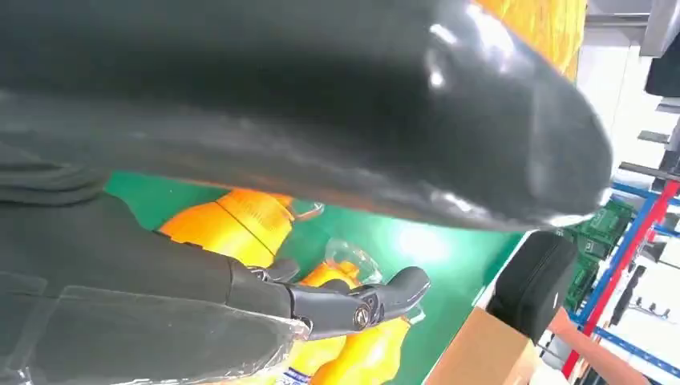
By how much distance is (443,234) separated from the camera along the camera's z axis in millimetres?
527

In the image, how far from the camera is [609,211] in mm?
2555

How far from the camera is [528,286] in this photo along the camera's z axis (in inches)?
30.17

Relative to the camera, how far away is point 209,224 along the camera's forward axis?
215mm

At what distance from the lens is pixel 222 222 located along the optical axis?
21.7cm

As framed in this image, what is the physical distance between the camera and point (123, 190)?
0.216 metres

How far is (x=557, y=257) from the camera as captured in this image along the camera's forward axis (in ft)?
2.578

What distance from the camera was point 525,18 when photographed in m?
0.433
